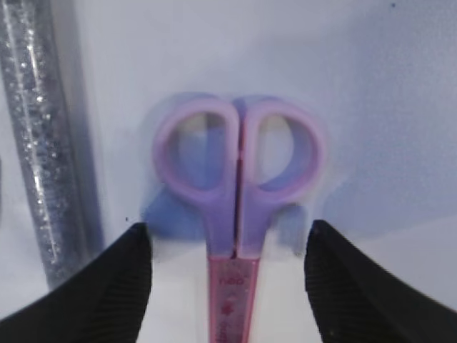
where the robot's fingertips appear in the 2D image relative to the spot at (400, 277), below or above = above
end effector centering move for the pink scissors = 0.4 cm to the right, 1.0 cm up
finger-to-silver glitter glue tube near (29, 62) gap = 7.7 cm
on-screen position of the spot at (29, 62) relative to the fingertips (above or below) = above
